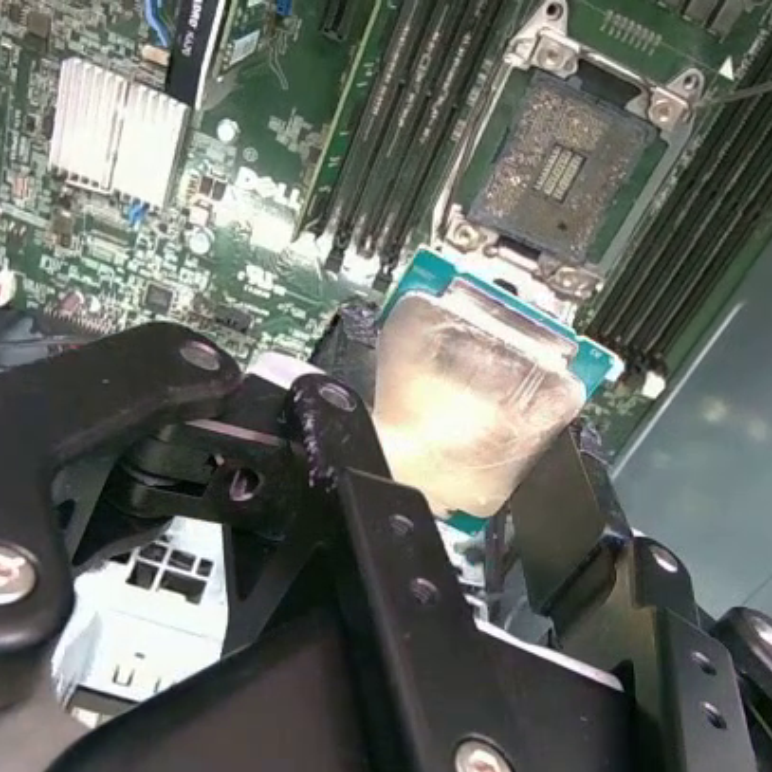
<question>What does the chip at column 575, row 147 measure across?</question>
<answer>about 1.8 inches</answer>
